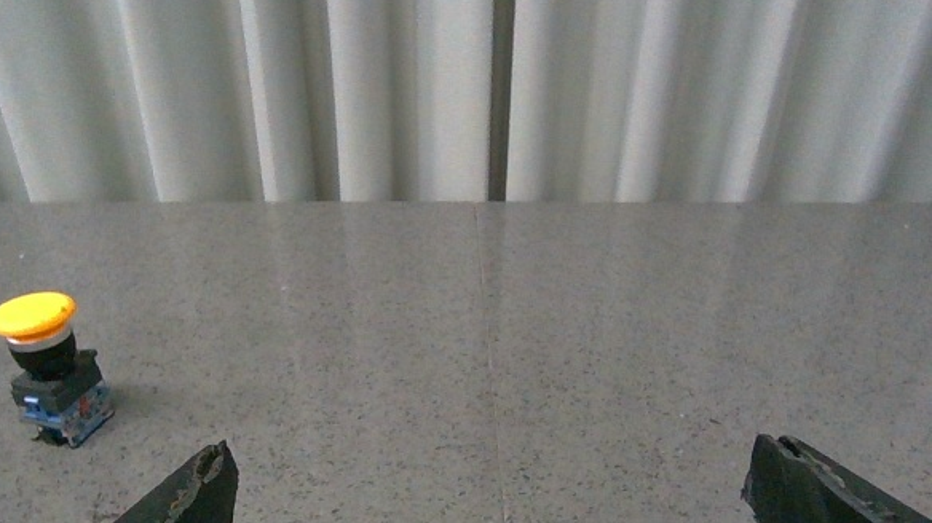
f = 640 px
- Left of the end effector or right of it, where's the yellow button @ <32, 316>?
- Left
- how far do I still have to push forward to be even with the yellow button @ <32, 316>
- 0.193 m
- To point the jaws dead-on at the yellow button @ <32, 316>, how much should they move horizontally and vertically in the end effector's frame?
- 0.201 m to the left / 0.086 m down
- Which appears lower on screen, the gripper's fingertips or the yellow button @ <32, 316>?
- The gripper's fingertips
